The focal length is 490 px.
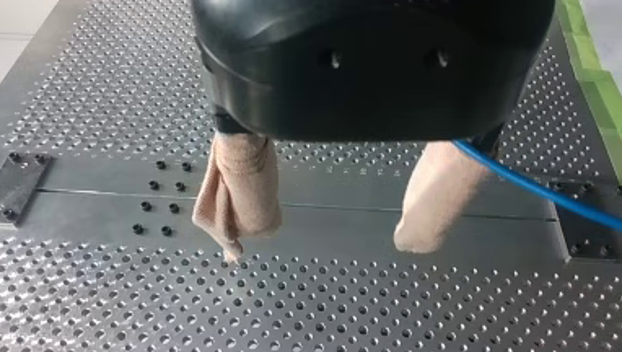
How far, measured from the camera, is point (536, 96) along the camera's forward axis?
0.660m

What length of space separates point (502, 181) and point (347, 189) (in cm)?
17.9

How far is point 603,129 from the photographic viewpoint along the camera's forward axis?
24.41 inches

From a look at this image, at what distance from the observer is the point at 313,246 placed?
51.1 cm

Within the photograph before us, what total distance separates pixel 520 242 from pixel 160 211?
0.385m

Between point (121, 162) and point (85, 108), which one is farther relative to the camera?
point (85, 108)

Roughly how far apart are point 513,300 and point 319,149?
272mm

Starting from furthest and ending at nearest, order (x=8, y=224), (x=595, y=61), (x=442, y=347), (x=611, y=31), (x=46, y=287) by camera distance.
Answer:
(x=611, y=31)
(x=595, y=61)
(x=8, y=224)
(x=46, y=287)
(x=442, y=347)

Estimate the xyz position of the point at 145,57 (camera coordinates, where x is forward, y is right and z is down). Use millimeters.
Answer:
(714, -235, -168)

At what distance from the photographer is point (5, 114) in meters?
0.638

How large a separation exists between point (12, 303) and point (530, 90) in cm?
65.5

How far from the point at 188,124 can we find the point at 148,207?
0.434 feet

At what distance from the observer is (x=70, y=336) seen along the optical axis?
45.1 centimetres

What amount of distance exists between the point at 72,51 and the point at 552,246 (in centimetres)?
68.0

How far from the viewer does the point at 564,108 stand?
64.5cm

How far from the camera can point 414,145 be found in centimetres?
60.3

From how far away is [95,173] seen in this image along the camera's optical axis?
0.575 metres

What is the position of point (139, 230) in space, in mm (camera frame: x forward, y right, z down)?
(524, -181, 58)

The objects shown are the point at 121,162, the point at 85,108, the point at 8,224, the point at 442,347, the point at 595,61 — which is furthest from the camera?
the point at 595,61

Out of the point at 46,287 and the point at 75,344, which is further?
the point at 46,287

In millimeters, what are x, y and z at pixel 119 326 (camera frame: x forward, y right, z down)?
(457, -176, 139)

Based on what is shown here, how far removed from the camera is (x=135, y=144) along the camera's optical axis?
60.6cm

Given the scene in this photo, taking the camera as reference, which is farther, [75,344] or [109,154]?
[109,154]
